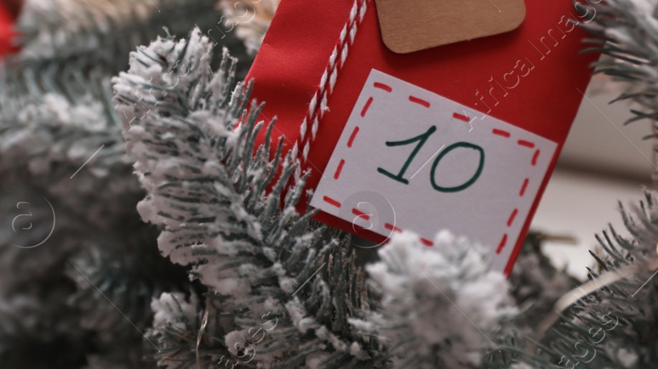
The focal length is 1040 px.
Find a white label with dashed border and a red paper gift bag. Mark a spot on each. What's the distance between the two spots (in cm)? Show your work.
White label with dashed border: at (432, 167), depth ≈ 34.1 cm
Red paper gift bag: at (446, 92), depth ≈ 34.6 cm
Offset across the image ≈ 2.6 cm
Depth offset = 34.6 - 34.1 = 0.5 cm
Total distance = √(offset across the image² + depth offset²) = √(2.6² + 0.5²) = 2.6 cm
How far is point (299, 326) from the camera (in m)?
0.326
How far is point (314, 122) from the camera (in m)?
0.347
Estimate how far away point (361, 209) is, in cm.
34.2
